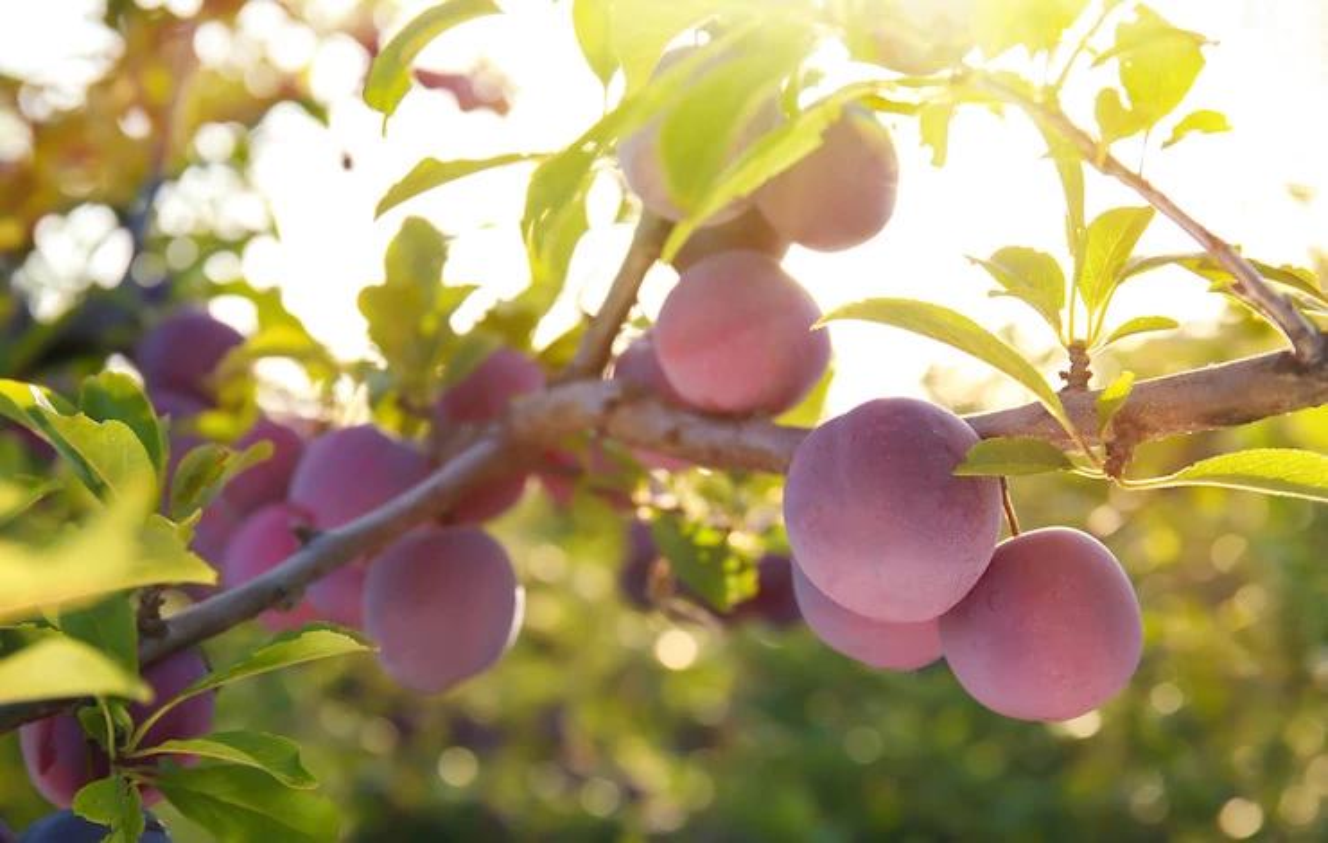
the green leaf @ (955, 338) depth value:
376mm
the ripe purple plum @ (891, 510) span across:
49mm
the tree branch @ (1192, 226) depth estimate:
351mm
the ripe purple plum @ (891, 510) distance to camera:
390mm
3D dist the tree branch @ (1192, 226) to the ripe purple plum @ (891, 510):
91mm
